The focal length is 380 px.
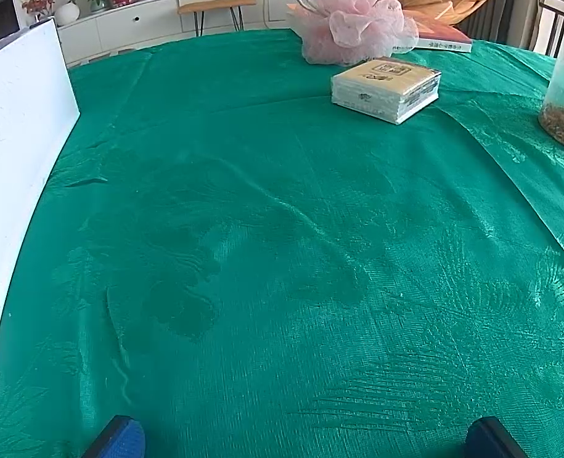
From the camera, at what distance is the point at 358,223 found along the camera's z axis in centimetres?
17.0

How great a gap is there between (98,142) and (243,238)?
0.163 m

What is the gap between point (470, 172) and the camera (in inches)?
7.96

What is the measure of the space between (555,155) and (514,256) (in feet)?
0.459

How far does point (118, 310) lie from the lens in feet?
0.459

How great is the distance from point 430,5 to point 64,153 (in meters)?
1.800

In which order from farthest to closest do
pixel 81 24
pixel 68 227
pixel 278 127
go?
1. pixel 81 24
2. pixel 278 127
3. pixel 68 227

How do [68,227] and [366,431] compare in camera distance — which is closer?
[366,431]

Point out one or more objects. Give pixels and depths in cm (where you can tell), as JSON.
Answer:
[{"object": "book", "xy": [440, 45], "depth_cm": 40.2}, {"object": "pink mesh bath puff", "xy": [355, 26]}]

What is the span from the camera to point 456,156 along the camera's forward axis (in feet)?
0.704

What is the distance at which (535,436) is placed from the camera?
0.092m

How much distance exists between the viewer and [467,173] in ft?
0.661

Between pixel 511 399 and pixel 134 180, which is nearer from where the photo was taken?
pixel 511 399

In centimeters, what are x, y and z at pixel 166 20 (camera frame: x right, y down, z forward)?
(-79.7, -148.9, 227.4)

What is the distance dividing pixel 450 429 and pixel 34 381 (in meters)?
0.153

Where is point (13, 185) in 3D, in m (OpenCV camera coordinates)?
(-0.153, -0.034, 0.179)

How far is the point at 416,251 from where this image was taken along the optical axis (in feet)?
0.513

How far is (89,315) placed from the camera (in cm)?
13.8
